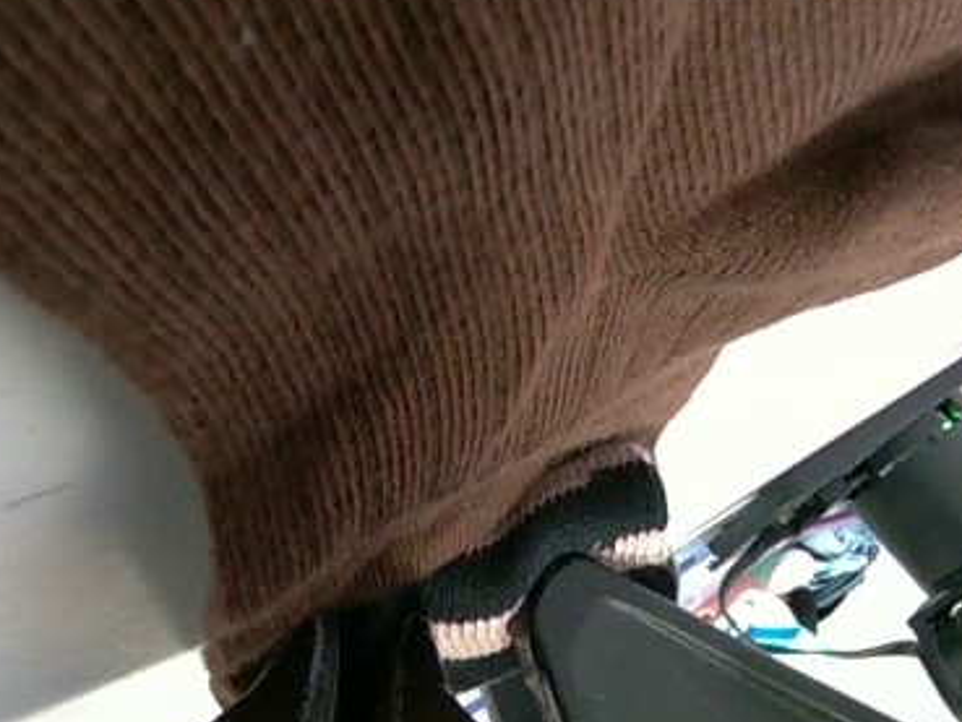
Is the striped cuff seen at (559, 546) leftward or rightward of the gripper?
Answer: right
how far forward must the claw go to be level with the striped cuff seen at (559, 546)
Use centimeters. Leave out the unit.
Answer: 1.0
